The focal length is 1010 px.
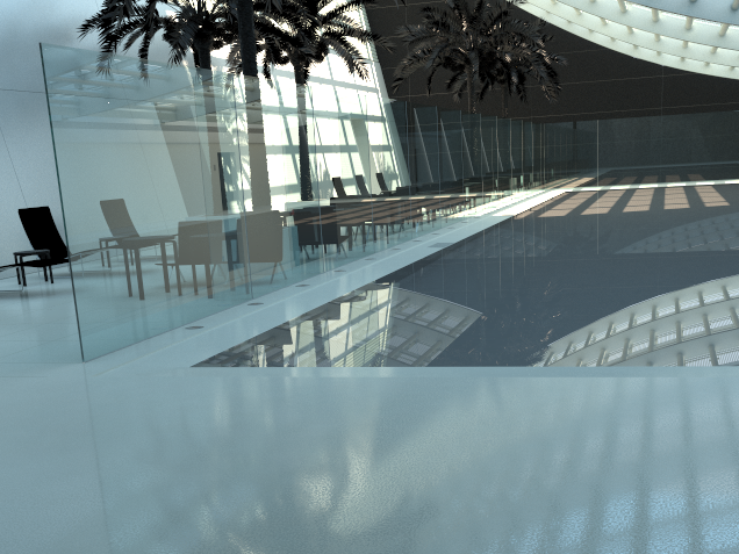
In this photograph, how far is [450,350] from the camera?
28.7 feet

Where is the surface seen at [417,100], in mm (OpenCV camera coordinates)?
(2092, -7526, 46030)

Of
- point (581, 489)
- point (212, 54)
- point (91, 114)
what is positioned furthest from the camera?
point (212, 54)

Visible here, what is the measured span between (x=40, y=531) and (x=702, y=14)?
77.2ft

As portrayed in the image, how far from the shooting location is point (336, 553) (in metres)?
4.08

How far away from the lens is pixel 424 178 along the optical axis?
72.1ft

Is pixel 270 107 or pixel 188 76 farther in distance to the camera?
pixel 270 107

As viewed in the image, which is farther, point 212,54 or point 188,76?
point 212,54

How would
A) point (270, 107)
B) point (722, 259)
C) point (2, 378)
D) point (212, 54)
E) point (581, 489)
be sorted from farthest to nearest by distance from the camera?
1. point (212, 54)
2. point (722, 259)
3. point (270, 107)
4. point (2, 378)
5. point (581, 489)

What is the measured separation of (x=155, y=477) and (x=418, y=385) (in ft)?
8.07

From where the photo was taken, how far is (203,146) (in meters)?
11.5

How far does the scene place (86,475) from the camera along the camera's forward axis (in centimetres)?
543

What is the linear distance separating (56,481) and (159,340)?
459 centimetres

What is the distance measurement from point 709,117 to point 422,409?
125 feet

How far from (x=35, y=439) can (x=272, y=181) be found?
758 cm

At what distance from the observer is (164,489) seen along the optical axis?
5092 mm

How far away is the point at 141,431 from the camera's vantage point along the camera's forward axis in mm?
6342

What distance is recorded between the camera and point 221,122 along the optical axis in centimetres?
1202

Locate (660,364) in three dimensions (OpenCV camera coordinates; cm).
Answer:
(221, 66, 769)

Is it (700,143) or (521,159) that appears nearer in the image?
(521,159)

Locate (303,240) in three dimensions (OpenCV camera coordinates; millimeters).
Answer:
(-928, -483, 14572)

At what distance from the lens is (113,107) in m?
9.69

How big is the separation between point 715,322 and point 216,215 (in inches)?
219
